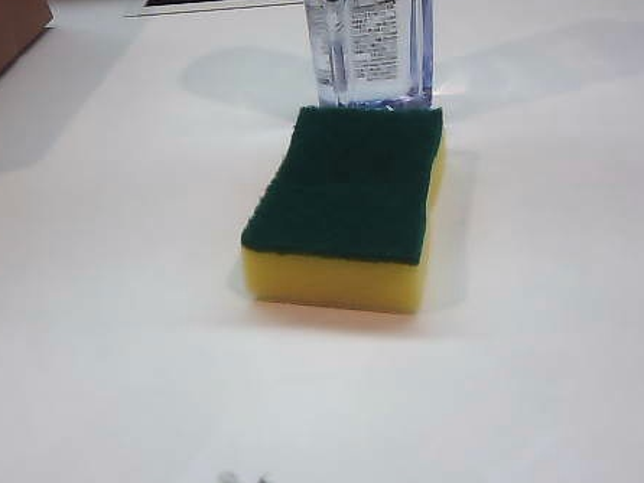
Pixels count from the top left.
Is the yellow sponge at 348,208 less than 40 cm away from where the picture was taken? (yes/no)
Yes

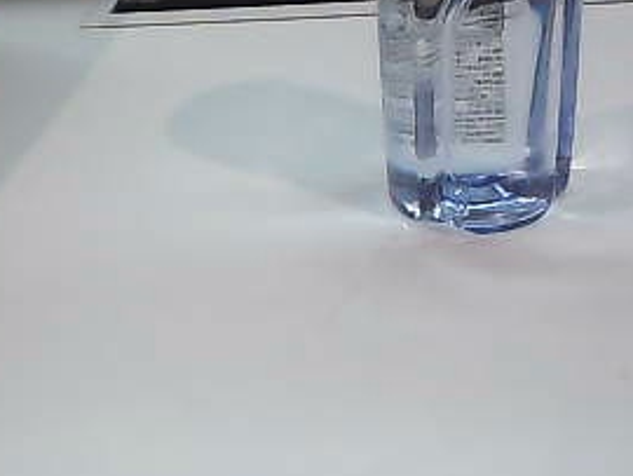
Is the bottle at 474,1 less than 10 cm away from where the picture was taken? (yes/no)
No

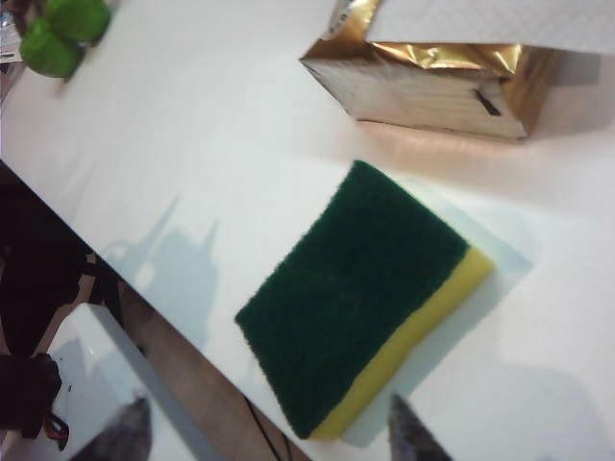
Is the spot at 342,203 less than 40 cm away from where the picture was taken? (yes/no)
Yes

